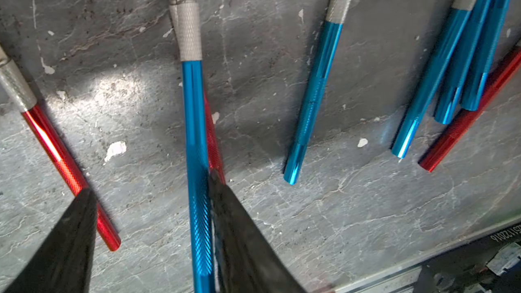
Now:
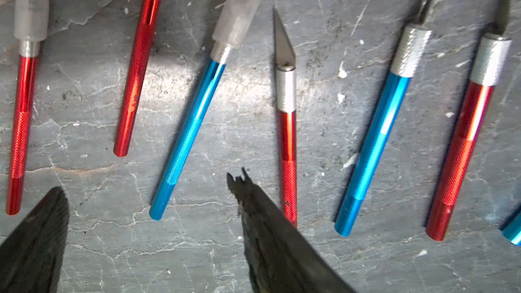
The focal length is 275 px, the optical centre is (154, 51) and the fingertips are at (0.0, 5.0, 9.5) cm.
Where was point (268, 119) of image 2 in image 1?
out of view
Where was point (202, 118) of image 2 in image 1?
out of view
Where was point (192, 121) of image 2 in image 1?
out of view
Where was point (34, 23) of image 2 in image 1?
out of view
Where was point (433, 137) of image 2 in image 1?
[178, 109]
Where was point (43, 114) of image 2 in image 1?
out of view
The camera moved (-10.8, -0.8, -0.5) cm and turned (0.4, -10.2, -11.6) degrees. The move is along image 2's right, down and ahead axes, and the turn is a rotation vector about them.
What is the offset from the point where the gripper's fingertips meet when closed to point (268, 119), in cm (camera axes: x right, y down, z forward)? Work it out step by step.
Same point in image 1: out of view, so can't triangulate
Depth by eye ~ 13.3 cm
Right of the camera ~ 5.5 cm
Down from the camera ~ 3.1 cm
Offset = (right, down, depth) - fingertips = (5.5, 3.1, 13.3) - (0.0, 5.0, 9.5) = (5.5, -1.9, 3.8) cm
Is that point where the fingertips would close? no
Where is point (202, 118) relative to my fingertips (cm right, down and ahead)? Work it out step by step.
Same point in image 1: out of view, so can't triangulate
Depth by eye ~ 12.6 cm
Right of the camera ~ 2.2 cm
Down from the camera ~ 2.9 cm
Offset = (right, down, depth) - fingertips = (2.2, 2.9, 12.6) - (0.0, 5.0, 9.5) = (2.2, -2.1, 3.1) cm
Is that point where the fingertips would close? no
